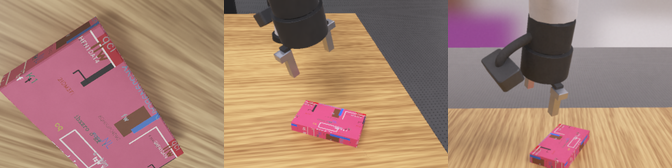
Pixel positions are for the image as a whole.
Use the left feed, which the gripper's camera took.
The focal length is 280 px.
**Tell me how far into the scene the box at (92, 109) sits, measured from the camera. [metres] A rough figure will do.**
Maybe 0.19 m.

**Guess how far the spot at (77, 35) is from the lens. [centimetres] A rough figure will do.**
The camera is 18 cm from the spot at (77, 35).

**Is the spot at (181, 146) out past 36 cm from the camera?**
No.

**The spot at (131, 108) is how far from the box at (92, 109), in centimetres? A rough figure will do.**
They're about 3 cm apart.

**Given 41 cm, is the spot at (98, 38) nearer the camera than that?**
Yes.

